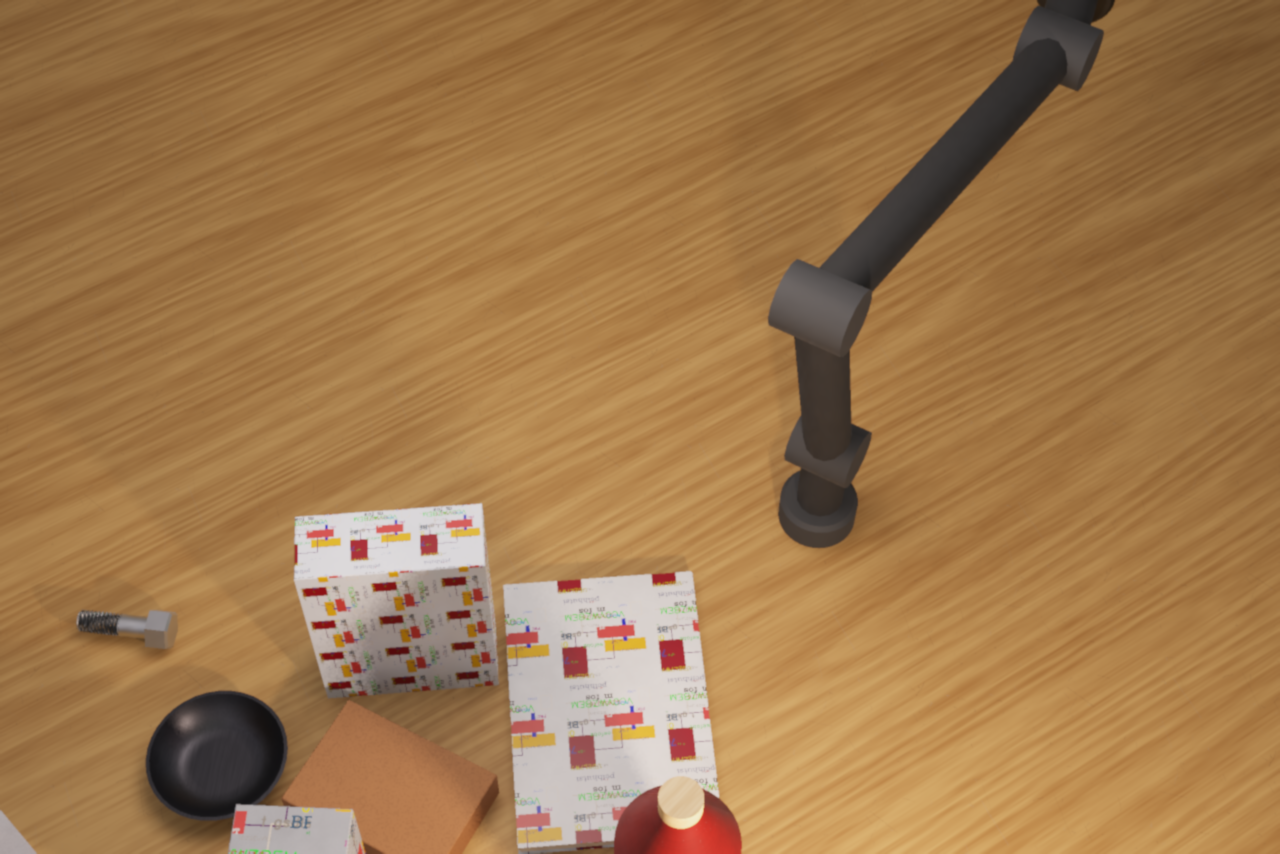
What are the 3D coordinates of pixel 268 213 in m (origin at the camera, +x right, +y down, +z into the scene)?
(-0.376, -0.216, 1.907)

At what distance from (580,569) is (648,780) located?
0.711 feet

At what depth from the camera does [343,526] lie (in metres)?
1.461

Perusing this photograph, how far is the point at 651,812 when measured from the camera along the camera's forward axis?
4.111 feet

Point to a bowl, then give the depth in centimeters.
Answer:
[216, 755], 157.0 centimeters

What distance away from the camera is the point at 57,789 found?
1.556m

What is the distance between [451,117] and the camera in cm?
198.4

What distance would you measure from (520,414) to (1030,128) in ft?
2.103

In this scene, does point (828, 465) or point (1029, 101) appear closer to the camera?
point (1029, 101)

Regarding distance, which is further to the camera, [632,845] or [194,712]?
[194,712]

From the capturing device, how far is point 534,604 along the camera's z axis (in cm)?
164.1

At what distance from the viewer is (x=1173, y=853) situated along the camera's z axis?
5.035 feet

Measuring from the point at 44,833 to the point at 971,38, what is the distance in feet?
4.103

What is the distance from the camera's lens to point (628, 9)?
207.8cm

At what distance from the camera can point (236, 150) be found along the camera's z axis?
1.954 metres

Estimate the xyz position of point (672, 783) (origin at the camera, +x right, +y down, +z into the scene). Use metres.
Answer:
(0.021, 0.233, 1.231)

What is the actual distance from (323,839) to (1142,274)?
99.3cm

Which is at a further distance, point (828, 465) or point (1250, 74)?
point (1250, 74)
